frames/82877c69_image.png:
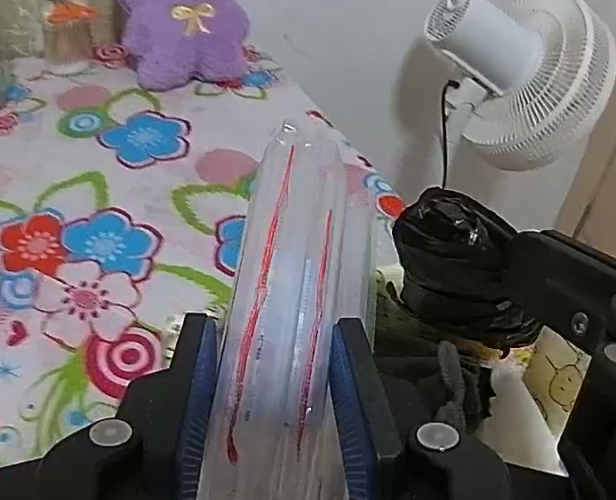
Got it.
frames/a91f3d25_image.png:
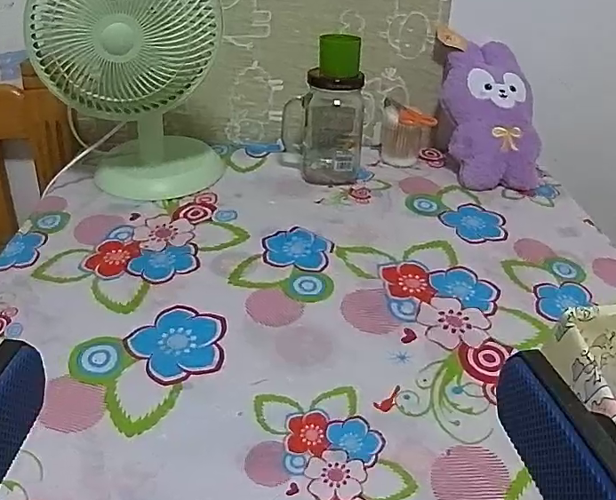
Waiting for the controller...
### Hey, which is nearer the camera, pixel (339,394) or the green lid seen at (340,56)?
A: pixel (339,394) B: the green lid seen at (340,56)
A: pixel (339,394)

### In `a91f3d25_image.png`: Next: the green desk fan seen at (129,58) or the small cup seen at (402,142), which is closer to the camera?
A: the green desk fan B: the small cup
A: the green desk fan

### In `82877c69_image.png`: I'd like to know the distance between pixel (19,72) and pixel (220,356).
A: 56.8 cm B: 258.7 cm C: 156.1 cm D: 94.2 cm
A: 56.8 cm

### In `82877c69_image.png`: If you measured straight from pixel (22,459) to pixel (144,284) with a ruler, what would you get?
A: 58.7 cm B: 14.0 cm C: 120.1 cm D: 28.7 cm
B: 14.0 cm

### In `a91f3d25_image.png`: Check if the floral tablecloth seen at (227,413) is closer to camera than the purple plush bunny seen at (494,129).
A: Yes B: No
A: Yes

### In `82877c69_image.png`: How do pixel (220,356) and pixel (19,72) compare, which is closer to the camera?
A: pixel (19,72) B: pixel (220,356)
B: pixel (220,356)

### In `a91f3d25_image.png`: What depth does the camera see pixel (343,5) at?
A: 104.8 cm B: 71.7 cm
B: 71.7 cm

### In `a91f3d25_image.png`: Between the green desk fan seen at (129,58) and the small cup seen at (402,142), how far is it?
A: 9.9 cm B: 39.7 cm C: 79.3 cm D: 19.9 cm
B: 39.7 cm

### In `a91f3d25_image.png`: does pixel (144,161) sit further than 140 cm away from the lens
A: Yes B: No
B: No

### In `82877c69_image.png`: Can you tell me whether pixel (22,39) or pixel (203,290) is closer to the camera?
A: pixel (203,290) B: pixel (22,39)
A: pixel (203,290)

